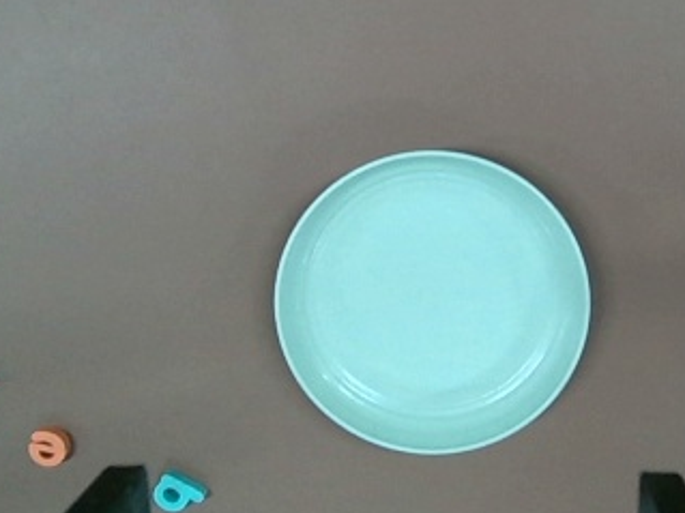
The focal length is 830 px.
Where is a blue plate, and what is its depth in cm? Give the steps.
Pixel: (434, 282)
Edges: (275, 302), (589, 302)
Size in pixels = 589 - 275 = 314 px
Physical size ≈ 19.8 cm
Distance = focal length * physical size / size in pixels = 830 * 19.8 / 314 = 52.3 cm
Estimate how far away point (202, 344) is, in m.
0.55
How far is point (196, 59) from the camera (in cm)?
51.9
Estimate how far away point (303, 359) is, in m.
0.53
